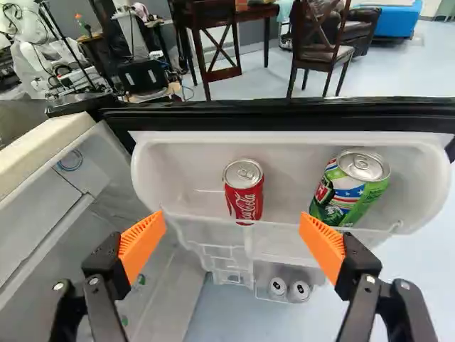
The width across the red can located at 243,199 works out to 5.1 cm.
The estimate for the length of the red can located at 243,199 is 9.2 cm.
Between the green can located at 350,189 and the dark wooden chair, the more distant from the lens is the dark wooden chair.
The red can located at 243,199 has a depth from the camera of 22.5 cm.
